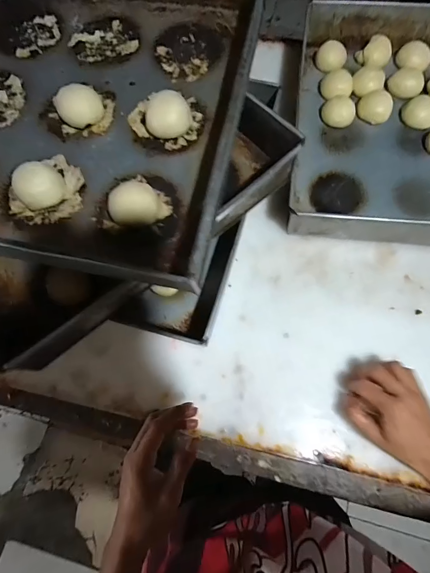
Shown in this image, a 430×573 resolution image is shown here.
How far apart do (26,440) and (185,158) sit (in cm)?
132.6

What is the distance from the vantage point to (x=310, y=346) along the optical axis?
438 mm

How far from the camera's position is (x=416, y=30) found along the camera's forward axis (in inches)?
21.83

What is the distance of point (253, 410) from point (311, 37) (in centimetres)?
64.8

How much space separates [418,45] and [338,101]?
19.2cm

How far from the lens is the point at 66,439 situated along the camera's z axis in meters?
1.208

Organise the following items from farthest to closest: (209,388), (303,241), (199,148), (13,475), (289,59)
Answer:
1. (13,475)
2. (289,59)
3. (303,241)
4. (209,388)
5. (199,148)

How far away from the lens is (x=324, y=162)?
1.707 ft

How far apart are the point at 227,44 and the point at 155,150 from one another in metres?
0.180

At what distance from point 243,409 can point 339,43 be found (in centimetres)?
63.4

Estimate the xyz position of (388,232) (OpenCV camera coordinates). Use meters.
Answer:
(0.264, -0.081, 0.477)

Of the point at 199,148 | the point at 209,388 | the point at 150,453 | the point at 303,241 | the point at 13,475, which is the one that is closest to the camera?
the point at 150,453

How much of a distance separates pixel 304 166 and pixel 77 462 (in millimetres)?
1305

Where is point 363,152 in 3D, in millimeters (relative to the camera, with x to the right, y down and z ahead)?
(246, -223, 523)

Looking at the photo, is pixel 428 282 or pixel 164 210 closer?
pixel 164 210

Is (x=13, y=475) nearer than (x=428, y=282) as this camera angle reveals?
No

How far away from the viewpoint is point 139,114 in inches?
15.02

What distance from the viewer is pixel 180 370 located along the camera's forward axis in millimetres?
427

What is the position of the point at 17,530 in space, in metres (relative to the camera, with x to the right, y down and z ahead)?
(-0.727, 0.899, 1.161)

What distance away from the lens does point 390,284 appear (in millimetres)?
458

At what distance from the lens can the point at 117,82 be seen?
1.314 ft

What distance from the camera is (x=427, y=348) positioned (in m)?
0.429

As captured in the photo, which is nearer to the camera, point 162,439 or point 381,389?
point 162,439
